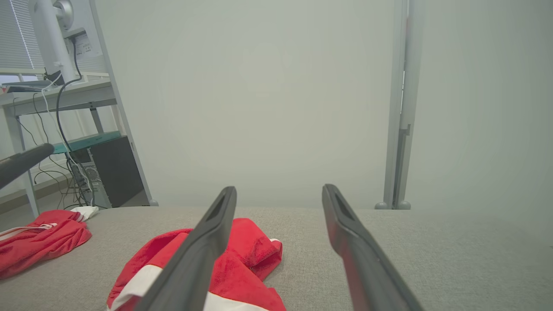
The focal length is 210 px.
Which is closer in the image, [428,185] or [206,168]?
[428,185]

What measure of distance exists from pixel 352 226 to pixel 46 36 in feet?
4.638

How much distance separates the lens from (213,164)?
0.790 metres

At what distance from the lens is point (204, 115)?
732mm

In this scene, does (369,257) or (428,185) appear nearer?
(369,257)

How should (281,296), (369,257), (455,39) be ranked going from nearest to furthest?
(369,257)
(281,296)
(455,39)

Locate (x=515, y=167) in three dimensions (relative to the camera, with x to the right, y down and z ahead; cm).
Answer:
(67.9, -1.5, 57.7)

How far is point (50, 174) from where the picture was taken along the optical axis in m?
1.955

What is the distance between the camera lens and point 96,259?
0.355m

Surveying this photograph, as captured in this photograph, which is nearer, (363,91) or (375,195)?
(363,91)

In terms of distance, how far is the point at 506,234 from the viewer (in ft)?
1.091

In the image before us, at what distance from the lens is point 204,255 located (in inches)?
2.85

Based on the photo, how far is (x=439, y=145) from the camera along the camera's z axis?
0.612 meters

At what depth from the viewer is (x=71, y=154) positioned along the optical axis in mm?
1237

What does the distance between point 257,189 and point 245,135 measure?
0.661 feet

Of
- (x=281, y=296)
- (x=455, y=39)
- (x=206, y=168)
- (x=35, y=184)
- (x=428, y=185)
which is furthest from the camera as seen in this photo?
(x=35, y=184)

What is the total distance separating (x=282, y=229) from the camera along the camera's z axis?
0.395 m

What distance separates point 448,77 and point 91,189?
6.006 feet

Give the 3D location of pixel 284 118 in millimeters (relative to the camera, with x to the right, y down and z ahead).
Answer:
(24, -174, 681)

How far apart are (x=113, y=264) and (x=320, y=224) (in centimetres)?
35.5

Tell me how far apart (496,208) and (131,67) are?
127.9 cm

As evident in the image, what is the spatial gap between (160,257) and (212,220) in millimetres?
157

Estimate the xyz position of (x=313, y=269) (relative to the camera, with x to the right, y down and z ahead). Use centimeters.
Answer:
(5.1, 13.3, 29.3)
